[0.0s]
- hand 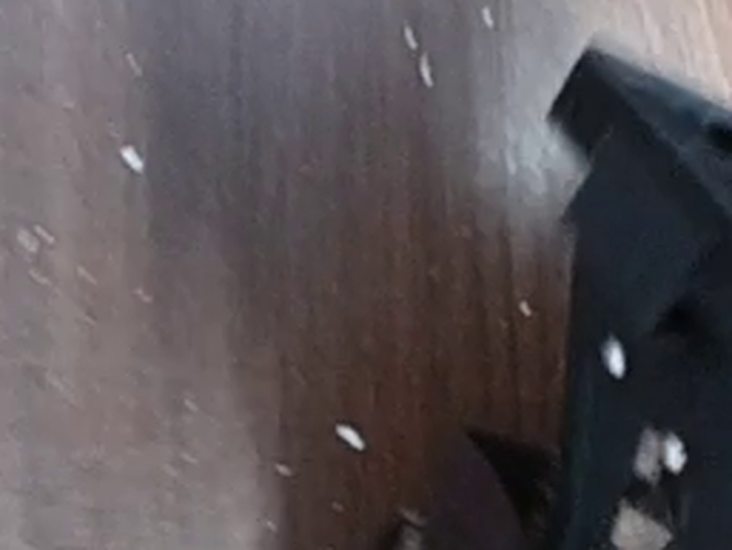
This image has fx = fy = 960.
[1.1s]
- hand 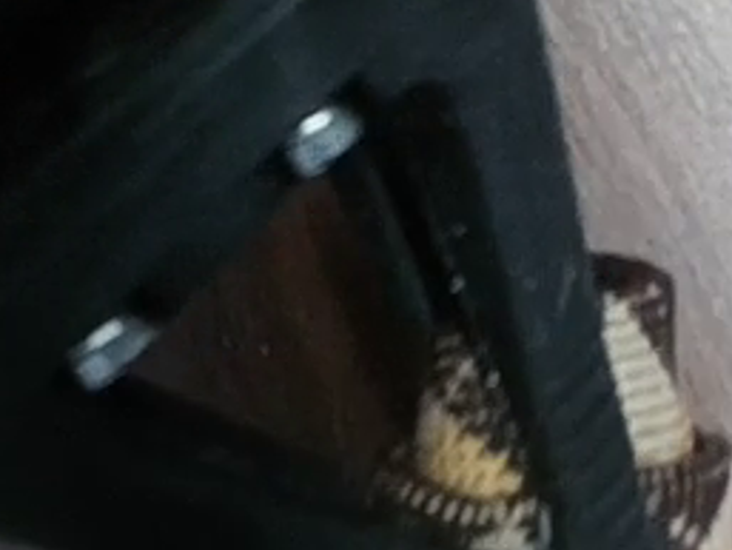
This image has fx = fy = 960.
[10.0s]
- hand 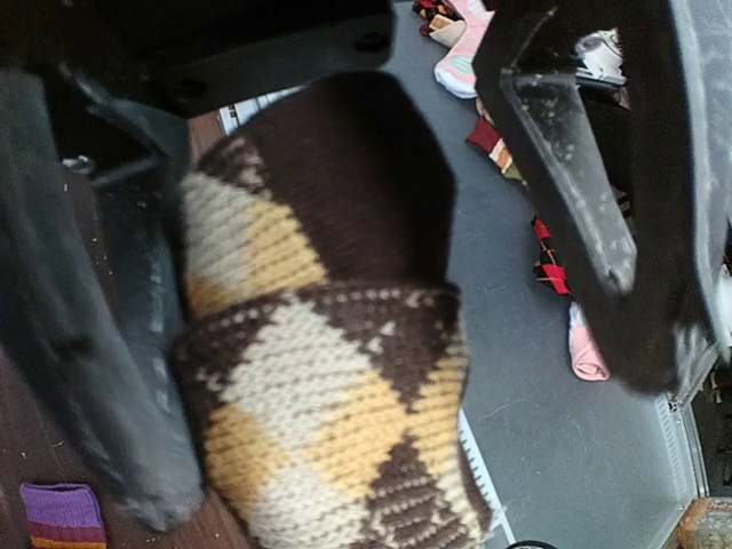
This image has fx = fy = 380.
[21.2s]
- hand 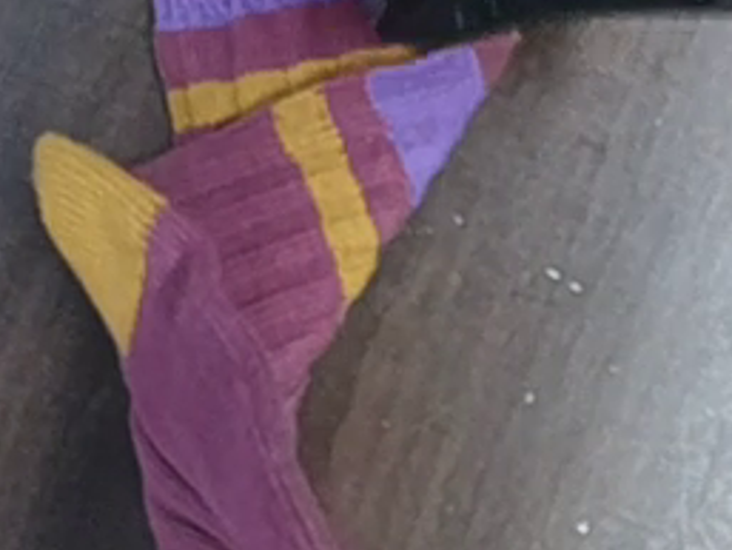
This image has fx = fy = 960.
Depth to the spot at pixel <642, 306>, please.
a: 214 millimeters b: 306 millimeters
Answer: a
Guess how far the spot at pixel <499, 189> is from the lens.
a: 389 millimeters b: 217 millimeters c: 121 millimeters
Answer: b
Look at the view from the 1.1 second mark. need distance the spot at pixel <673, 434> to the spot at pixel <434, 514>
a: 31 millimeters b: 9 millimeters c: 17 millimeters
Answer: a
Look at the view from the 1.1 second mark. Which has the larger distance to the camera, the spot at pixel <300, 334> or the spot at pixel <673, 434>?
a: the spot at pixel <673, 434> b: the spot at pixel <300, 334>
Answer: b
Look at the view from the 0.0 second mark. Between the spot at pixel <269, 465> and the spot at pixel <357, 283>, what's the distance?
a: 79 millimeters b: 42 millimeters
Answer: b
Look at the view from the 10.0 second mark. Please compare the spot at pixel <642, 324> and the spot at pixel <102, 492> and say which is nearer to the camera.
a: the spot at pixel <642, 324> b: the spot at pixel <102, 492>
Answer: a
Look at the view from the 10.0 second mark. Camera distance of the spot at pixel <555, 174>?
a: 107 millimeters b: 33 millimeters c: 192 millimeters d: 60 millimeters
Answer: d
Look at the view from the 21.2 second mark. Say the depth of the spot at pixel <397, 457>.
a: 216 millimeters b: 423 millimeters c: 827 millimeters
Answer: a
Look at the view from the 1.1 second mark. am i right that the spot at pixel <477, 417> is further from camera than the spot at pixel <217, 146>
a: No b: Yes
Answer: b
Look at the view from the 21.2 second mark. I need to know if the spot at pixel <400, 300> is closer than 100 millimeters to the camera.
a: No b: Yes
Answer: a
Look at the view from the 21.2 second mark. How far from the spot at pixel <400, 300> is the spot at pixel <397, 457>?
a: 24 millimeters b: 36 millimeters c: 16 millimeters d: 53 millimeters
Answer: b
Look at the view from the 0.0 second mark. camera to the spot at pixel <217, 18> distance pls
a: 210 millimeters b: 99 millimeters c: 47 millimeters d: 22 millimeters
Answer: a
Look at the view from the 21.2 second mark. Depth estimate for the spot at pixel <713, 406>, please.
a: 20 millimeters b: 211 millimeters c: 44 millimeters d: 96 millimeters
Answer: b
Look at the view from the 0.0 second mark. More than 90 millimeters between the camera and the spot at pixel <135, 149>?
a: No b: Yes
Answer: b
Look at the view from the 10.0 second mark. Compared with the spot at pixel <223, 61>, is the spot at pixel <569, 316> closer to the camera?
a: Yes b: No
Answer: b
